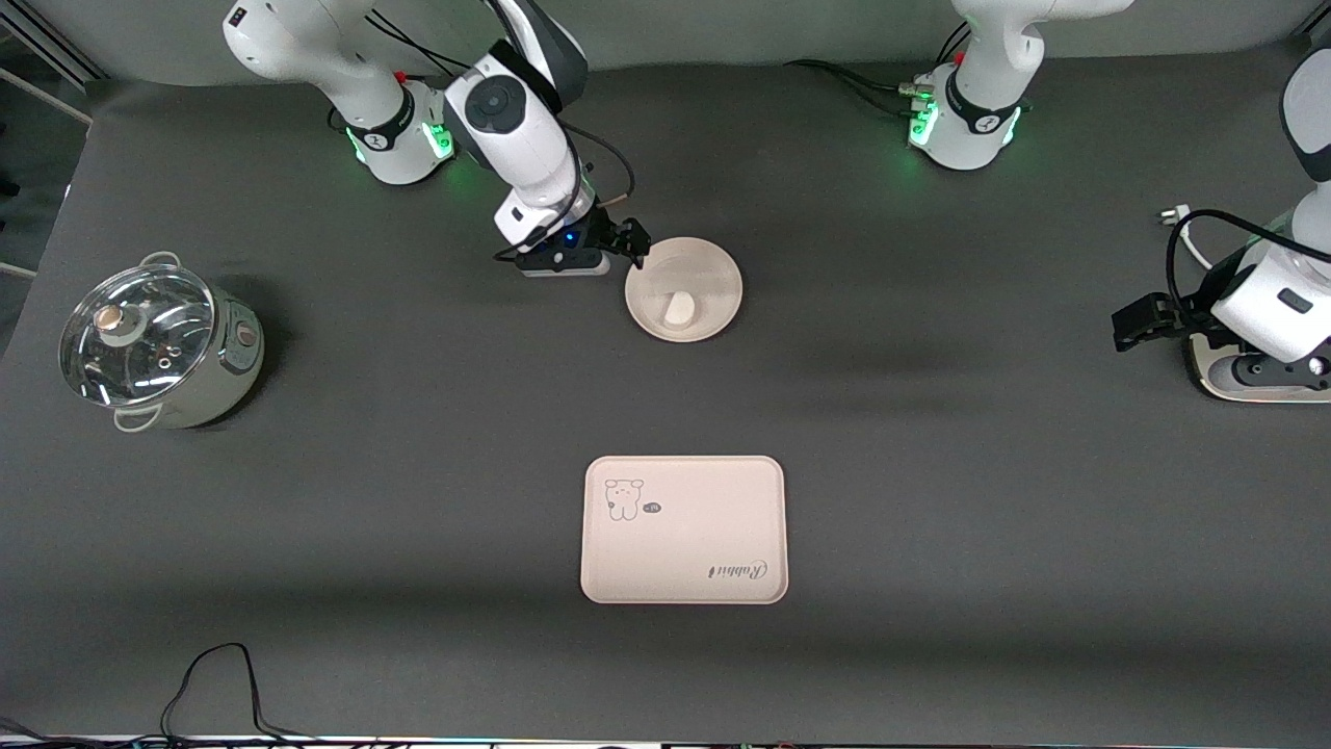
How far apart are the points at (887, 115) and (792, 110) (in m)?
0.18
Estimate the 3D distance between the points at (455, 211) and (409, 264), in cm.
13.1
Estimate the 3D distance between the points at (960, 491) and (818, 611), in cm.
28.2
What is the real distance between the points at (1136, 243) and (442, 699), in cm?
132.9
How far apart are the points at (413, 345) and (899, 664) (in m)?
0.91
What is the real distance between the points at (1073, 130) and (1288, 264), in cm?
89.6
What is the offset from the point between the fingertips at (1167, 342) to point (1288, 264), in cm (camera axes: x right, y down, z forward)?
-6.0, -4.7, -20.0
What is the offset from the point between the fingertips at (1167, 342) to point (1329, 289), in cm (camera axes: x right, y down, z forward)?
-4.2, -2.7, -21.2
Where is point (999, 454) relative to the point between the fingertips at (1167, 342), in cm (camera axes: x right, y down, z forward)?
0.4, 15.4, 35.4
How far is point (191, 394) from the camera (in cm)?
103.2
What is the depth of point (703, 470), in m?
1.05
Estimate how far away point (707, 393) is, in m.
1.10
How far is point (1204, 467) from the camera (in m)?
1.02
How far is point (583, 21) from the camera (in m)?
1.26
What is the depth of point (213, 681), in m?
0.98
